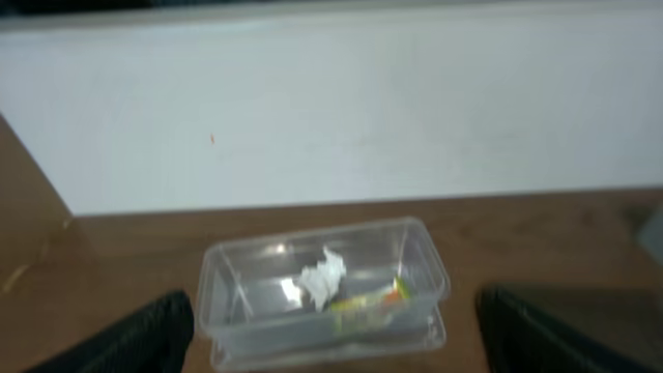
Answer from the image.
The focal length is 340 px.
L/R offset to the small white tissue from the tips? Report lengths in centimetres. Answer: Something like 1.9 centimetres left.
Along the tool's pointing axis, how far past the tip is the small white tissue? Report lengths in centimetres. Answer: Close to 32.7 centimetres.
